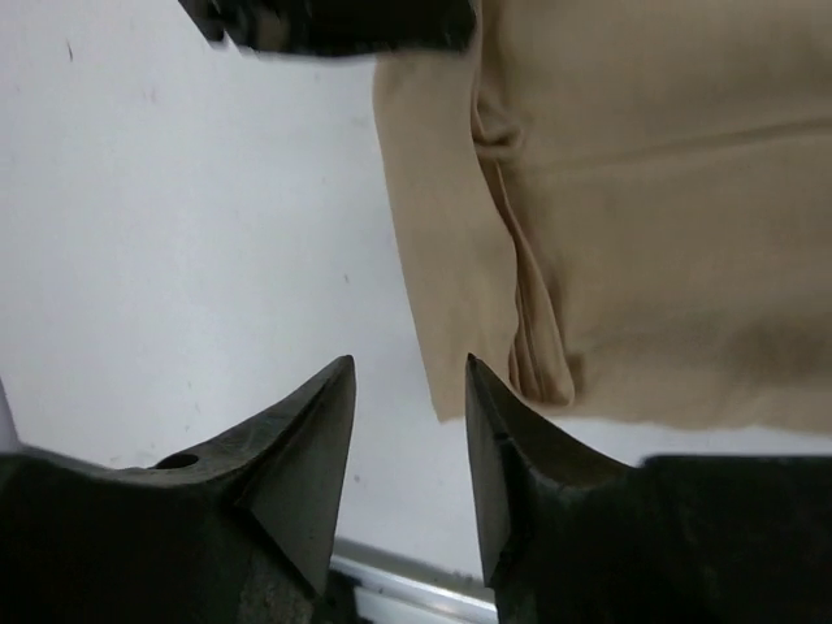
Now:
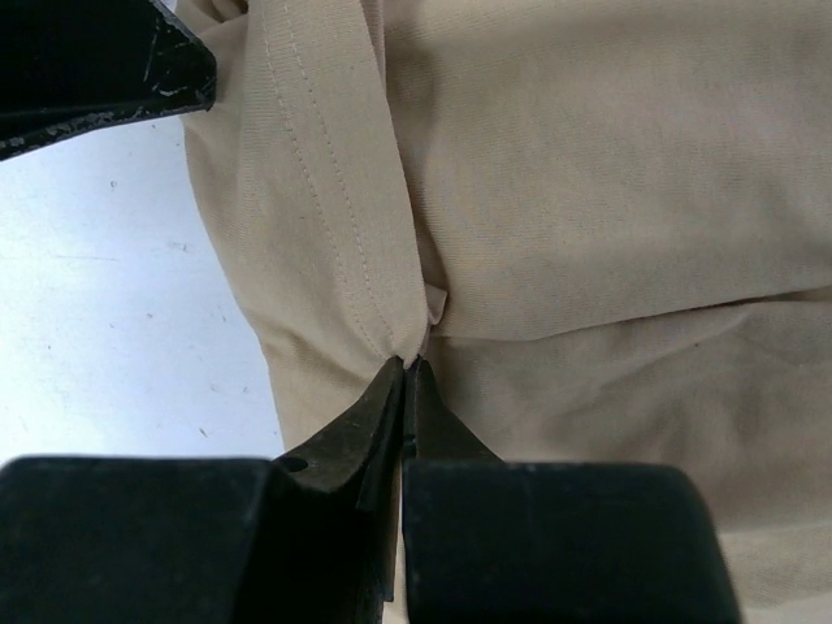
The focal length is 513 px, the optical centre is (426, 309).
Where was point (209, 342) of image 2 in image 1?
[365, 196]
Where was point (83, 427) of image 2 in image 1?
[247, 278]
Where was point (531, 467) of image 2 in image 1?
on the gripper
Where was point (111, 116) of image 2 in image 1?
moved
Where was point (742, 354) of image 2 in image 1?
[782, 175]
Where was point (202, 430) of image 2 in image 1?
[344, 274]
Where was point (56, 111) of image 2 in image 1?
moved
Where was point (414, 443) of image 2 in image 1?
on the gripper
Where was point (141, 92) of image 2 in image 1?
moved
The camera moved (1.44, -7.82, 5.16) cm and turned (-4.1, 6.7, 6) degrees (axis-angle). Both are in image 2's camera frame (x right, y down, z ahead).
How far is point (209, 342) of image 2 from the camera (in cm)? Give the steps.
In image 1: (365, 196)
Lens distortion: small
Without the rotation = (365, 196) rotated by (4.1, -6.7, -6) degrees = (287, 164)
Shift in y = 164 - 342 = -178 px
Pixels from centre = 164 - 309 = -145 px
Depth = (focal length · move down - pixels from centre · move ahead) / shift = (513 · (-7.82) - (-145) · 5.16) / (-178) = (-4011.66 - (-748.2)) / (-178) = -3263.46 / (-178) = 18.3 cm
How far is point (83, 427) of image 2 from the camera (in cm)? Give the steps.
In image 1: (247, 278)
Lens distortion: small
Without the rotation = (247, 278) rotated by (4.1, -6.7, -6) degrees = (171, 262)
Shift in y = 262 - 427 = -165 px
Pixels from centre = 262 - 309 = -47 px
Depth = (focal length · move down - pixels from centre · move ahead) / shift = (513 · (-7.82) - (-47) · 5.16) / (-165) = (-4011.66 - (-242.52)) / (-165) = -3769.14 / (-165) = 22.8 cm
